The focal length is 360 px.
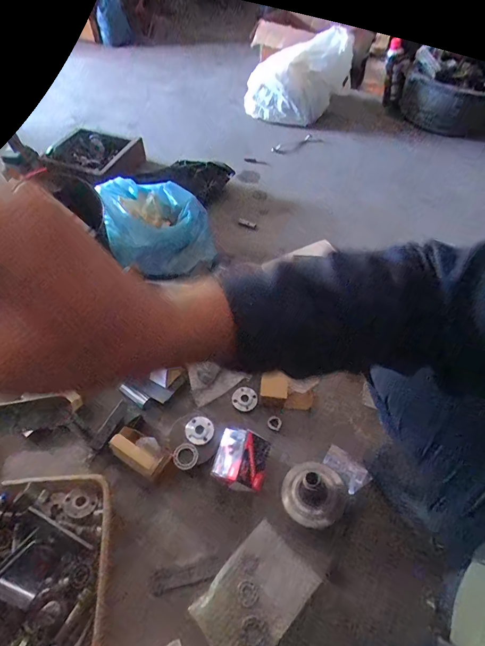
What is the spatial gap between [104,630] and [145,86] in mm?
1729

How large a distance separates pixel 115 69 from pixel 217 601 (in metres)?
2.006

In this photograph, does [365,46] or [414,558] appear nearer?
[414,558]

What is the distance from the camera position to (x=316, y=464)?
701mm

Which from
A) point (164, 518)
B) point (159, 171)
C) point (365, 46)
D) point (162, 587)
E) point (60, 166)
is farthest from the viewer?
point (365, 46)

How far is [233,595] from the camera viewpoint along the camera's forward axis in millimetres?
582

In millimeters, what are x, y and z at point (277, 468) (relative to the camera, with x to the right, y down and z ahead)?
(70, 293, 725)

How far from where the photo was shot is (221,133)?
1450 millimetres

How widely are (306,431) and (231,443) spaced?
16.6 centimetres

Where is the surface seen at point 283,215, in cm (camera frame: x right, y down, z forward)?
(11.6, -30.2, 101.2)

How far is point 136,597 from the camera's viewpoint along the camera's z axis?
0.574 meters

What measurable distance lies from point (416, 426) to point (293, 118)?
4.535 feet

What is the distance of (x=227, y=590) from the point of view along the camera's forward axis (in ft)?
1.918

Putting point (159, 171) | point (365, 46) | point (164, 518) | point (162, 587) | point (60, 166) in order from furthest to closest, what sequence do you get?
1. point (365, 46)
2. point (159, 171)
3. point (60, 166)
4. point (164, 518)
5. point (162, 587)

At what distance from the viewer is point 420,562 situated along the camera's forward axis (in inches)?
23.72

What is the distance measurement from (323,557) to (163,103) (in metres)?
1.650

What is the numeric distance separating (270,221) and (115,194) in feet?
1.417

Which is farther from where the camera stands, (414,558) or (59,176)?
(59,176)

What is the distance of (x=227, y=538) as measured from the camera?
66.2 centimetres

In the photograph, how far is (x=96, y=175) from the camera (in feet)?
3.756

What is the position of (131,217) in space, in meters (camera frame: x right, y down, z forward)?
(-0.248, -0.238, 0.808)

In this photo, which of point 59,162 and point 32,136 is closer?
point 59,162

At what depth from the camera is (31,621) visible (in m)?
0.554
